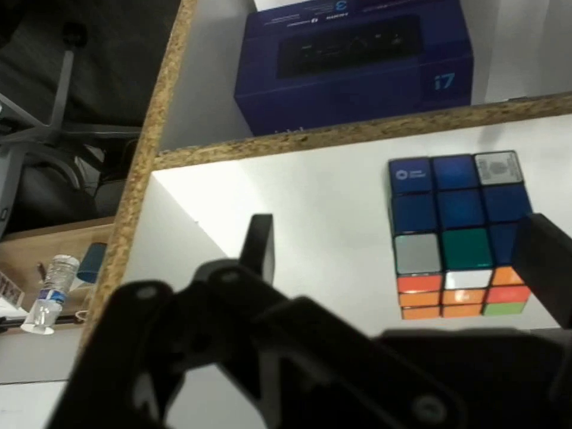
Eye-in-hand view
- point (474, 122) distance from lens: 18.6 cm
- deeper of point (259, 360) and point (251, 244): point (251, 244)
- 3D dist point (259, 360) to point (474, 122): 14.4 cm
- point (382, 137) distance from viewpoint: 19.6 cm
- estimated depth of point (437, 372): 8.1 cm
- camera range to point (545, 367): 7.6 cm
